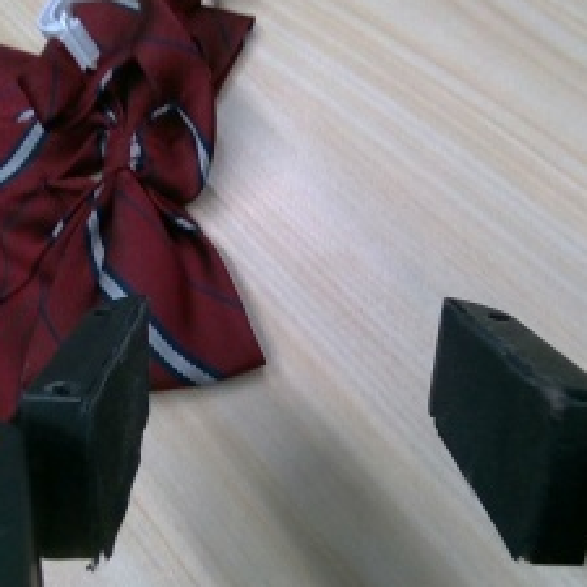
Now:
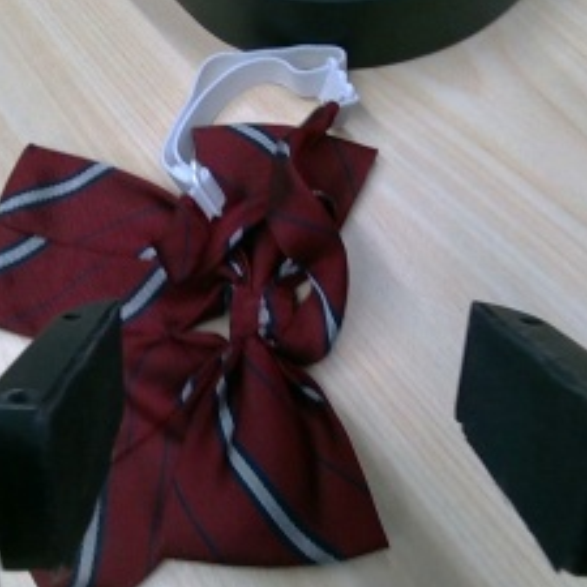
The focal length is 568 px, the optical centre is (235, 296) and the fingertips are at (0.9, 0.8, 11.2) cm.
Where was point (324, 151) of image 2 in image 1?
[202, 18]
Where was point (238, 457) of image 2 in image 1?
[110, 282]
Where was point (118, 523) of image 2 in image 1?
out of view
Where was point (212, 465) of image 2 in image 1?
[82, 293]
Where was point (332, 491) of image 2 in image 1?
[207, 312]
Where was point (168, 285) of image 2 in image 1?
[44, 141]
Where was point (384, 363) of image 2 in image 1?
[261, 201]
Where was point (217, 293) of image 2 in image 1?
[92, 141]
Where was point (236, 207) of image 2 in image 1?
[110, 59]
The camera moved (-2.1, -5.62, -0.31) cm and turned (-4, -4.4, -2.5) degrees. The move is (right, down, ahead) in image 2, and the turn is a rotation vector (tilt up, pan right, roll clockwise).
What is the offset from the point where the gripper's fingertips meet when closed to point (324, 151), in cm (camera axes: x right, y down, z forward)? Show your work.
Match in image 1: (202, 18)
Lens distortion: small
Corrected for the turn = (202, 18) rotated by (4, 4.4, 2.5) degrees = (259, -33)
Parallax in y = -33 - 151 = -184 px
Pixels from centre = -33 - 296 = -329 px
Depth = (focal length * move down - pixels from centre * move ahead) / parallax = (568 * (-5.62) - (-329) * (-0.31)) / (-184) = (-3192.16 - 101.99) / (-184) = -3294.15 / (-184) = 17.9 cm
Right of the camera = (x - centre x) * depth / focal length = (324 - 235) * 17.9 / 568 = 2.8 cm
Down from the camera = (y - centre y) * depth / focal length = (151 - 296) * 17.9 / 568 = -4.6 cm
Offset = (right, down, depth) - fingertips = (2.8, -4.6, 17.9) - (0.9, 0.8, 11.2) = (1.9, -5.4, 6.7) cm
Would closing now pinch that exact spot? no
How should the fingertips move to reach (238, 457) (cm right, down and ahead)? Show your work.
Match in image 1: (110, 282)
Lens distortion: small
Corrected for the turn = (110, 282) rotated by (4, 4.4, 2.5) degrees = (156, 238)
Parallax in y = 238 - 457 = -219 px
Pixels from centre = 238 - 296 = -58 px
Depth = (focal length * move down - pixels from centre * move ahead) / parallax = (568 * (-5.62) - (-58) * (-0.31)) / (-219) = (-3192.16 - 17.98) / (-219) = -3210.14 / (-219) = 14.7 cm
Right of the camera = (x - centre x) * depth / focal length = (238 - 235) * 14.7 / 568 = 0.1 cm
Down from the camera = (y - centre y) * depth / focal length = (457 - 296) * 14.7 / 568 = 4.2 cm
Offset = (right, down, depth) - fingertips = (0.1, 4.2, 14.7) - (0.9, 0.8, 11.2) = (-0.8, 3.4, 3.5) cm
Would closing now pinch that exact spot? no
